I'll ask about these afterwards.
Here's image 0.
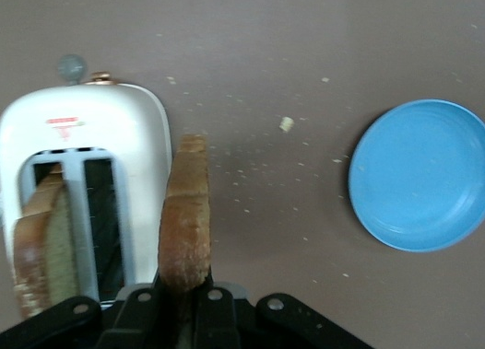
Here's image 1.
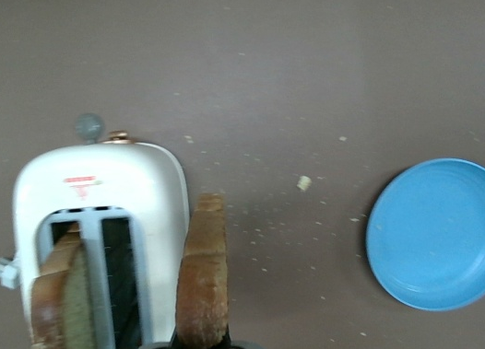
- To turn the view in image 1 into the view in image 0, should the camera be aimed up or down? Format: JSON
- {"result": "down"}
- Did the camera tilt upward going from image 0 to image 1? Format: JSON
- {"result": "yes"}
